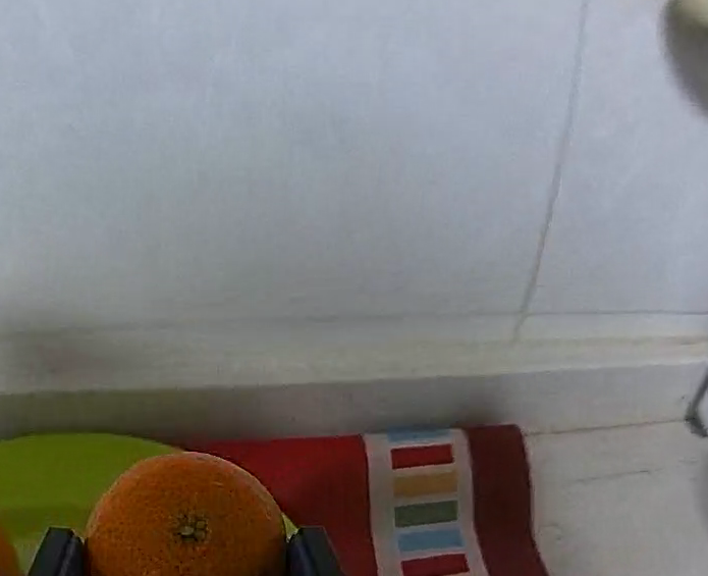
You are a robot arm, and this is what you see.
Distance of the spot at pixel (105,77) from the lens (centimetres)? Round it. 19
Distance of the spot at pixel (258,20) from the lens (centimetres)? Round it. 19
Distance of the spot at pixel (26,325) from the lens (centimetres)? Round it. 24
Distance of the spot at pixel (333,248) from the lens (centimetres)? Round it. 24
